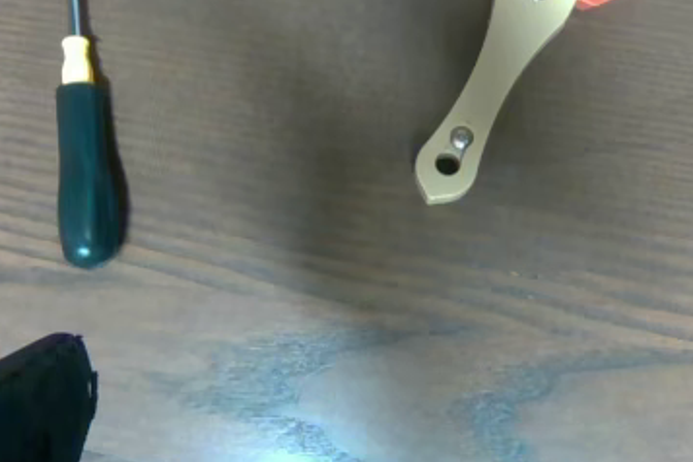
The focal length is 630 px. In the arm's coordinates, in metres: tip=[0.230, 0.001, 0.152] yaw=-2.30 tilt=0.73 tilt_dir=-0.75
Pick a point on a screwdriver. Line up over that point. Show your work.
Screwdriver: at (90, 200)
Where the gripper would land: (387, 345)
Gap right in the picture: about -0.119 m
Gap up in the picture: about 0.054 m
Picture right, in the arm's axes = (cos(yaw), sin(yaw)) = (cos(-2.30), sin(-2.30)) = (-0.666, -0.746)
Picture up, in the arm's axes = (-sin(yaw), cos(yaw)) = (0.746, -0.666)
Move = gap right * picture right + gap up * picture up = -0.119 * (-0.666, -0.746) + 0.054 * (0.746, -0.666) = (0.120, 0.053) m
Goal = tip + move = (0.230, 0.001) + (0.120, 0.053) = (0.350, 0.054) m
Length of the move = sqrt(0.120^2 + 0.053^2) = 0.131 m
Already lined up (within 0.02 m)? 0.131 >= 0.02, so no
